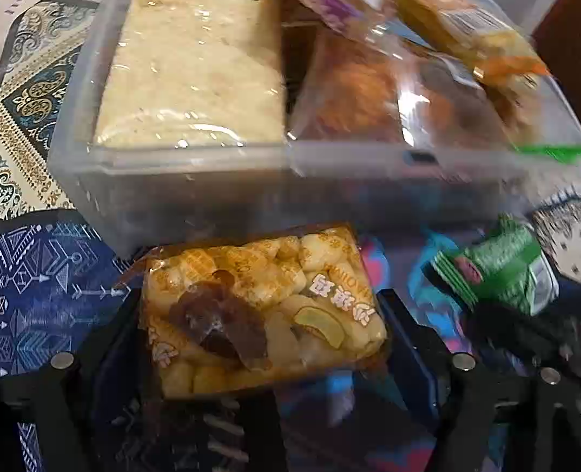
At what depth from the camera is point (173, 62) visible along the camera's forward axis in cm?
8.5

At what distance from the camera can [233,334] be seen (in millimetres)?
87

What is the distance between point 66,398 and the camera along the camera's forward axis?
56 mm

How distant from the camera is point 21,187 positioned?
0.124m

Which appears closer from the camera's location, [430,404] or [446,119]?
[430,404]

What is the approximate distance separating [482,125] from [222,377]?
111 millimetres

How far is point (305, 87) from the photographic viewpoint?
9.3cm

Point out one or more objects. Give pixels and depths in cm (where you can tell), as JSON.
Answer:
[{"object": "nut-and-date bar", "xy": [262, 311], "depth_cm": 9.2}, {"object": "clear bin", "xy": [210, 187]}]

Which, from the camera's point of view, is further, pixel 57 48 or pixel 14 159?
pixel 57 48

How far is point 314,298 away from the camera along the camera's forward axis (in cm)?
9.8

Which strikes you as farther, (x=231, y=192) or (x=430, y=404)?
(x=231, y=192)

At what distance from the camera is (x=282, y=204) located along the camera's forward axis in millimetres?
101

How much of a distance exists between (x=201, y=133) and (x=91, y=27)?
5.2cm

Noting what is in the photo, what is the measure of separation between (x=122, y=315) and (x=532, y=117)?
19.0 centimetres

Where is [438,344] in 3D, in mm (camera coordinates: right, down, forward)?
(43, 32, 85)

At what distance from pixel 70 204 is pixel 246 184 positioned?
9.5 centimetres

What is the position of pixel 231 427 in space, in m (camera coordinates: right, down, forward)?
(-0.019, 0.067, 0.101)

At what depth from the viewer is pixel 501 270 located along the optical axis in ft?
0.422
